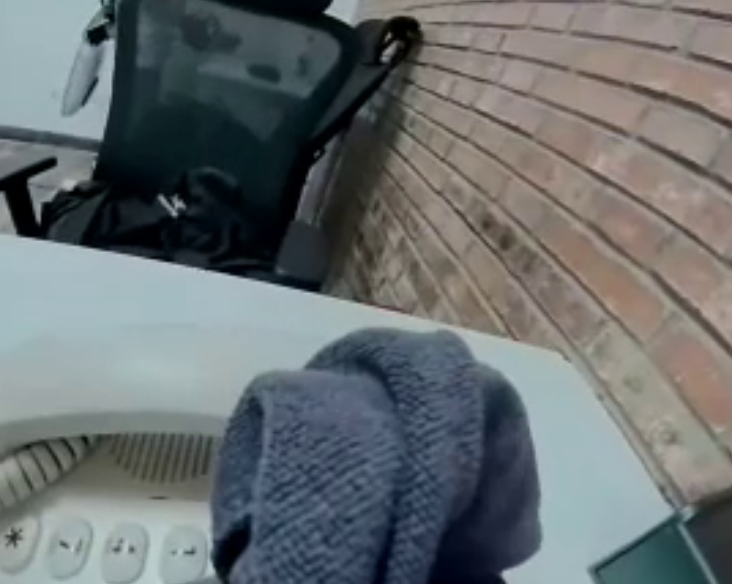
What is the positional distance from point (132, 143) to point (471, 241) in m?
0.73

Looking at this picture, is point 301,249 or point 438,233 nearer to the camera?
point 301,249

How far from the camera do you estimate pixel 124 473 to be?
117 millimetres

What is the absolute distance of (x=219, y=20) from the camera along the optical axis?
0.80m

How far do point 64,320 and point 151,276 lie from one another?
81 mm

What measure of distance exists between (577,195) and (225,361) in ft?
1.76

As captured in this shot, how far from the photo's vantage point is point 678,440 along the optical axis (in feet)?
1.06

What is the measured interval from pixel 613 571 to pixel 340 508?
24.4cm

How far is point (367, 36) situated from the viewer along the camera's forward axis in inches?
44.21

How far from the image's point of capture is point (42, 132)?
7.185 feet

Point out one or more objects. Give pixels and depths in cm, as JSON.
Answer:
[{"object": "telephone", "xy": [58, 391], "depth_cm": 10.3}, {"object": "cloth", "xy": [359, 484], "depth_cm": 6.4}]

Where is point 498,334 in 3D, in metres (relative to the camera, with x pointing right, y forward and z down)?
(0.198, 0.606, 0.060)

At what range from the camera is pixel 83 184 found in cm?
78.0

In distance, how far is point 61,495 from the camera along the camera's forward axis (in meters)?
0.10

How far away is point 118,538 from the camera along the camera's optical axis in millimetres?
98

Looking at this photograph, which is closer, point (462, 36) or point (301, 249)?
point (301, 249)

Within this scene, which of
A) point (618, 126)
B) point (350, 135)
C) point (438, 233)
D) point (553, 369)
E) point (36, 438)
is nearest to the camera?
point (36, 438)

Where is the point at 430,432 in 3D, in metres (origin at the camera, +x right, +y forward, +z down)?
(0.012, 0.071, 0.025)
